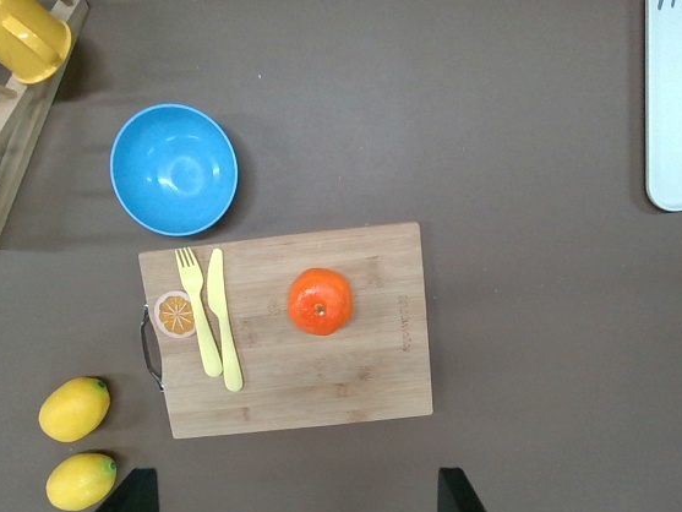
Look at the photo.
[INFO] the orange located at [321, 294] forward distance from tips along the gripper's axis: 34.2 centimetres
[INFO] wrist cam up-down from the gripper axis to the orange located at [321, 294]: Up by 3.7 centimetres
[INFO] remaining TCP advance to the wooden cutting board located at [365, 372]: 40.7 centimetres
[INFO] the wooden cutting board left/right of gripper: Right
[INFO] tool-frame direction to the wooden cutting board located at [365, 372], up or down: Down
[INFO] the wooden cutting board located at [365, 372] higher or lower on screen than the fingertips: Higher
